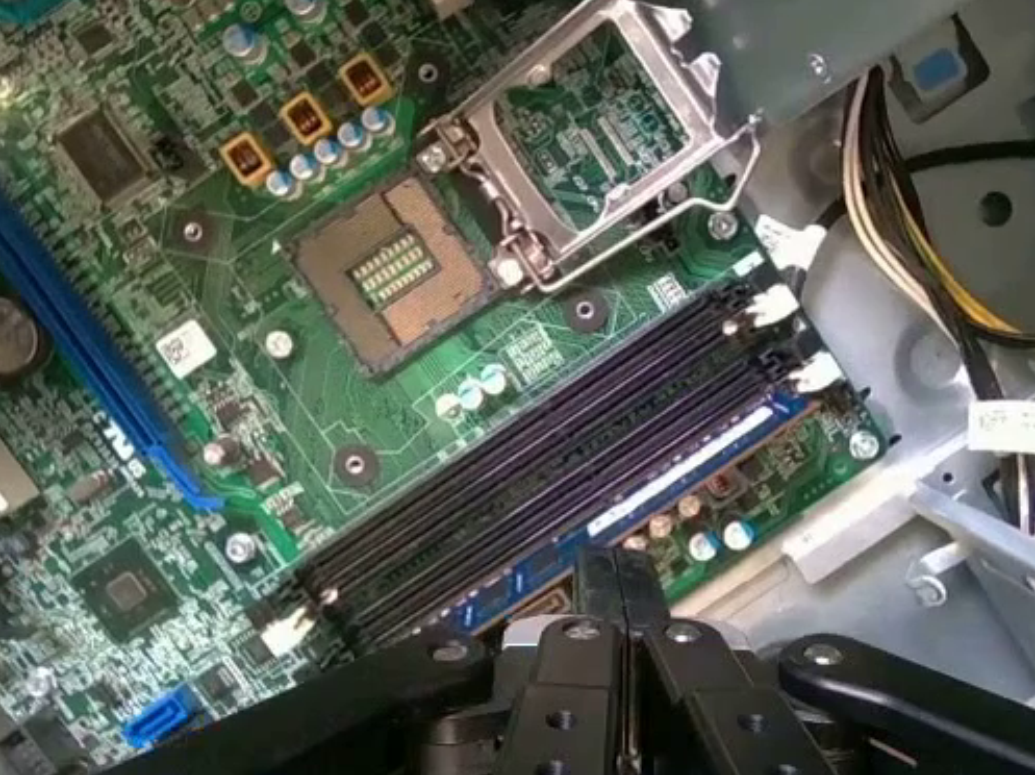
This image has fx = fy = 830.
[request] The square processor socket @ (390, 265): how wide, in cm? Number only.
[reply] 4.0
